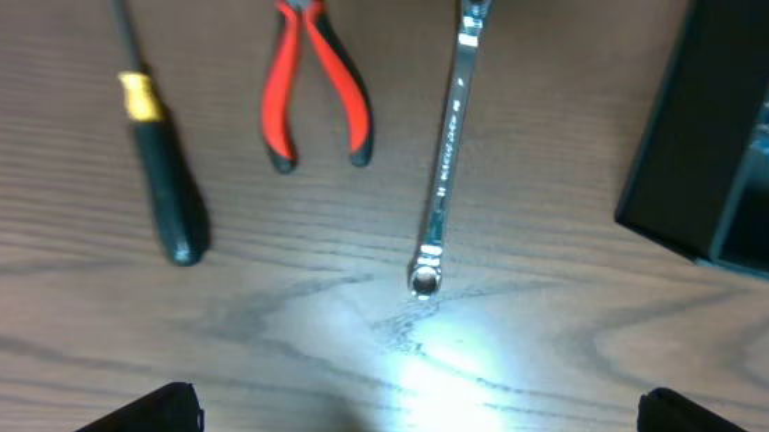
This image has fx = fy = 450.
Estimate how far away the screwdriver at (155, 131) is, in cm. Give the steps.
Actual size ≈ 2.1 cm
Opposite edges: (134, 137), (175, 127)
Apparent size = √((175 - 134)² + (137 - 127)²) = 42 px
Depth = focal length · actual size / apparent size = 450 · 2.1 / 42 = 22.5 cm
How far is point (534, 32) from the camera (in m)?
0.23
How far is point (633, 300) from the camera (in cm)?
26.8
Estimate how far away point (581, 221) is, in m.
0.26
